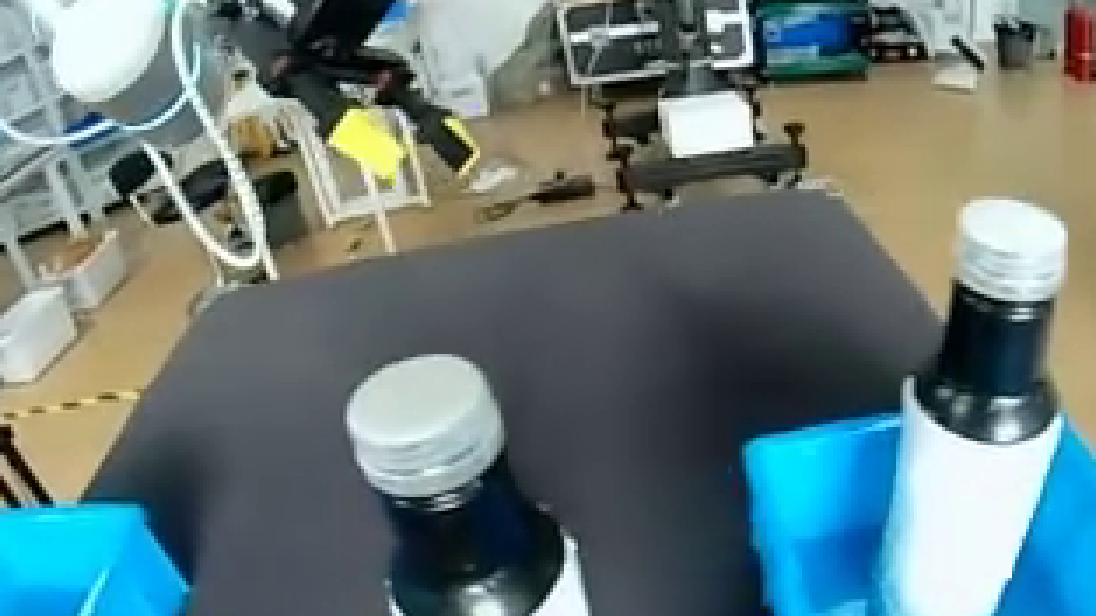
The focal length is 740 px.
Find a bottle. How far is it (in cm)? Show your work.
Pixel: (488, 593)
Opposite edges: (389, 599), (576, 553)
Span in the image = √((576 - 389)² + (599 - 553)²) = 193 px
Actual span ≈ 6.1 cm
Depth = focal length · actual span / span in the image = 740 · 6.1 / 193 = 23.4 cm
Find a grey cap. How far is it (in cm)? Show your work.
Pixel: (418, 418)
Opposite edges: (356, 448), (495, 402)
Span in the image = √((495 - 356)² + (448 - 402)²) = 146 px
Actual span ≈ 3.9 cm
Depth = focal length · actual span / span in the image = 740 · 3.9 / 146 = 19.8 cm
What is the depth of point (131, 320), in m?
2.671
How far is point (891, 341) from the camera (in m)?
0.482
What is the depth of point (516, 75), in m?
3.804
